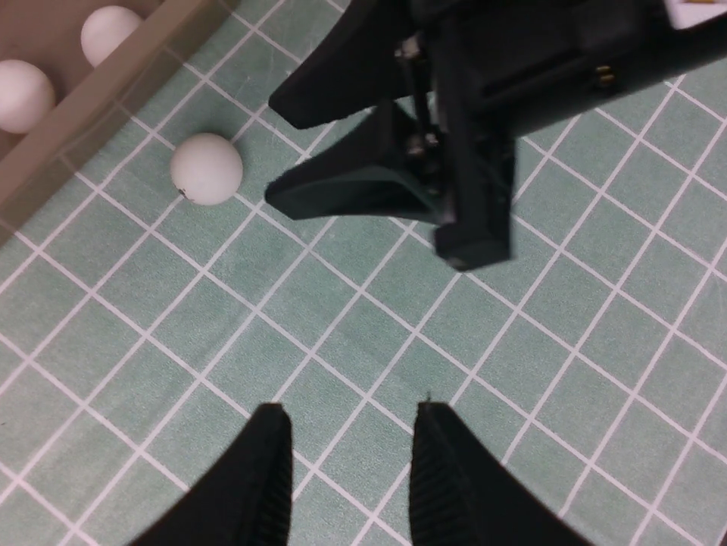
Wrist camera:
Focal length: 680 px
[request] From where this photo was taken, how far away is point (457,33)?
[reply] Roughly 7.7 inches.
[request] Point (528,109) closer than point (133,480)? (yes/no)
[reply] Yes.
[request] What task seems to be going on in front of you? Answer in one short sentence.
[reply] White balls seem to be getting moved between the green surface and the brown container.
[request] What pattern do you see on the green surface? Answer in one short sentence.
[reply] It has a grid of pale crossing lines.
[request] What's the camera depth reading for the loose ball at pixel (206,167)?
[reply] Roughly 14.4 inches.
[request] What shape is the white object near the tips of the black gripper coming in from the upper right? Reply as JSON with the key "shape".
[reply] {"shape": "sphere"}
